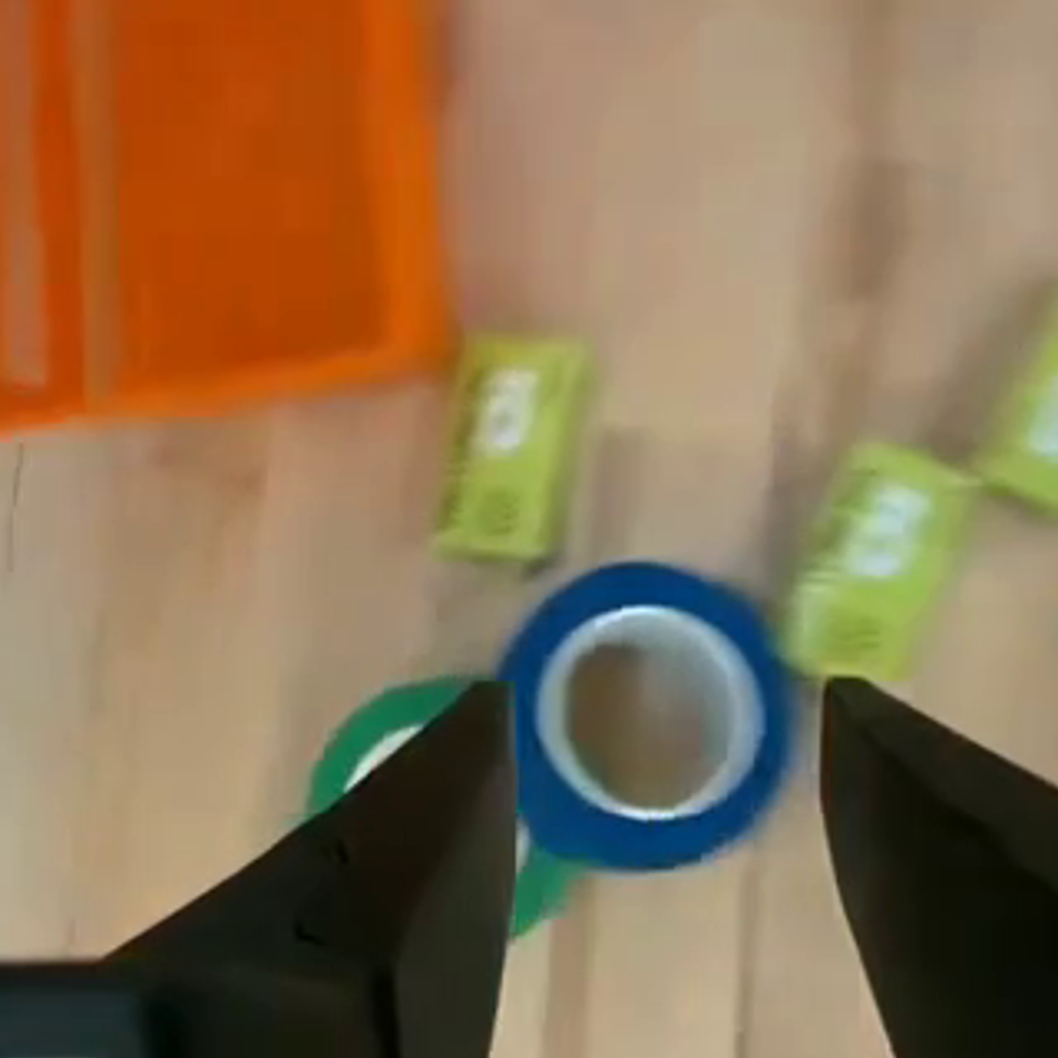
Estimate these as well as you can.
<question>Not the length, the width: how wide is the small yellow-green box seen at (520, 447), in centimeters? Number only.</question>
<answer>3</answer>
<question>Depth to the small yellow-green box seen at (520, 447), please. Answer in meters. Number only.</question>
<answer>0.25</answer>
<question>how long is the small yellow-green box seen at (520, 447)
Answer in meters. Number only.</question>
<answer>0.05</answer>
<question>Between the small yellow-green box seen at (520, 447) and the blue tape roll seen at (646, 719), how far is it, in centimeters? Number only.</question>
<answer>7</answer>
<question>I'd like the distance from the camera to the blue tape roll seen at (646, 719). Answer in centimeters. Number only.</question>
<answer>25</answer>
